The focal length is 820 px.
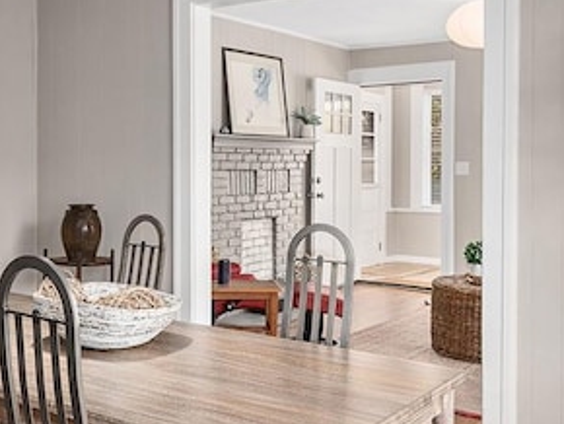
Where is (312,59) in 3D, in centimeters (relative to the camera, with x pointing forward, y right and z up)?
(785, 28, 147)

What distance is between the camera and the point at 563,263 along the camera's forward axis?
3149 millimetres

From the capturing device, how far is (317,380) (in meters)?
2.06

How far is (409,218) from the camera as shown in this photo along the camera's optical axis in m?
9.84

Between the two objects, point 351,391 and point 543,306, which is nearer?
point 351,391

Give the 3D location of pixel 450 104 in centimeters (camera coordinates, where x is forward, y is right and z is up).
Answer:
(799, 160, 104)

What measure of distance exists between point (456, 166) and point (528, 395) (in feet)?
15.6

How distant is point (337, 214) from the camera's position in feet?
27.5

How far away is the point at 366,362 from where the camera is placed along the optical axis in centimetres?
224

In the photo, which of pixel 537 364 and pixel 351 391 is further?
pixel 537 364

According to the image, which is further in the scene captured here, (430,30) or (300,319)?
(430,30)

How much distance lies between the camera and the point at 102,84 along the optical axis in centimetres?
447

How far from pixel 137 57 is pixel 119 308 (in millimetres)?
2406

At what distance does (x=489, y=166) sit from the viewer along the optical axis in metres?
3.27

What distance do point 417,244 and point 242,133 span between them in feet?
12.5

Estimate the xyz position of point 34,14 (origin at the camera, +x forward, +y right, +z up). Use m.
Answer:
(4.75, -1.50, 1.19)

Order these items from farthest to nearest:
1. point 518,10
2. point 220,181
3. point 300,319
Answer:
point 220,181 → point 518,10 → point 300,319

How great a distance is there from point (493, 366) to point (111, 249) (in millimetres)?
2153

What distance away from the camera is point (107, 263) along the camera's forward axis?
442cm

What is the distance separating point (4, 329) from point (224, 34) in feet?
17.4

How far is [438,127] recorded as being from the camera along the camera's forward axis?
10214 mm

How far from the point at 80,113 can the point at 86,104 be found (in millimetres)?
73

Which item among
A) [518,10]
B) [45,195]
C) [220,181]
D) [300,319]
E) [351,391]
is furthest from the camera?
[220,181]
